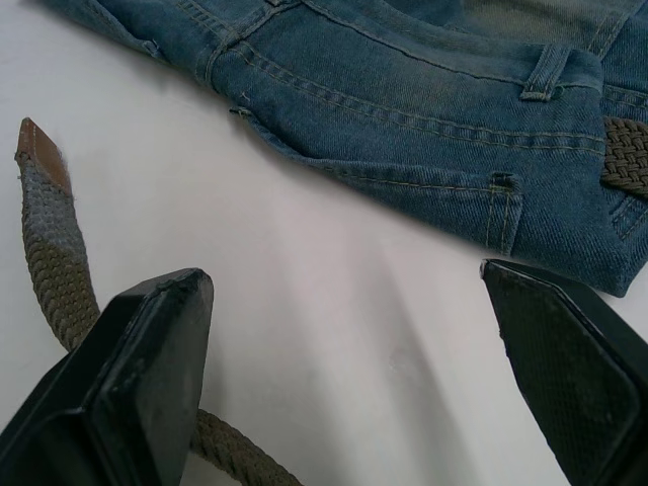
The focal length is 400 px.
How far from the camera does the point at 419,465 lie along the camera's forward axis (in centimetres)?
13.1

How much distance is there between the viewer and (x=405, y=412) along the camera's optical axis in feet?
0.460

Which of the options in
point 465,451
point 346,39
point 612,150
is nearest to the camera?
point 465,451

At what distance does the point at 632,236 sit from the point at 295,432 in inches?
6.08

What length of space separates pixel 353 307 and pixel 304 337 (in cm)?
2.4

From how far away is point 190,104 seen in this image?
23.3 centimetres

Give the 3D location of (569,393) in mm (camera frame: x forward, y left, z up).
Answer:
(68, -42, -27)

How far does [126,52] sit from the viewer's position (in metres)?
0.263

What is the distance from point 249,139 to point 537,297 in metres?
0.174

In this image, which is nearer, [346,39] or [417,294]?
[417,294]

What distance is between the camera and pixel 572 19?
25.4cm

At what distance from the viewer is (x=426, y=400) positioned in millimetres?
142

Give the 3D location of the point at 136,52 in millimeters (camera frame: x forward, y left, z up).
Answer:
(263, 125, 124)

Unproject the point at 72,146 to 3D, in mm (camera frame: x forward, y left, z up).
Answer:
(217, 139, 51)

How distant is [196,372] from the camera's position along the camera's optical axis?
0.282 feet

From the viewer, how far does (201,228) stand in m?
0.189

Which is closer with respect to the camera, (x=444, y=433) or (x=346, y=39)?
(x=444, y=433)

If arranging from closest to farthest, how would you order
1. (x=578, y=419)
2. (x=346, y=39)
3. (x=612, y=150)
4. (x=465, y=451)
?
(x=578, y=419)
(x=465, y=451)
(x=612, y=150)
(x=346, y=39)

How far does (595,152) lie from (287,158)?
14.7 cm

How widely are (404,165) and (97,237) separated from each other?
0.482 ft

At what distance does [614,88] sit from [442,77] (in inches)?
3.59

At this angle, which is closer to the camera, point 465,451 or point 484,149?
point 465,451

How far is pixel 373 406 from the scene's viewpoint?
0.467 feet
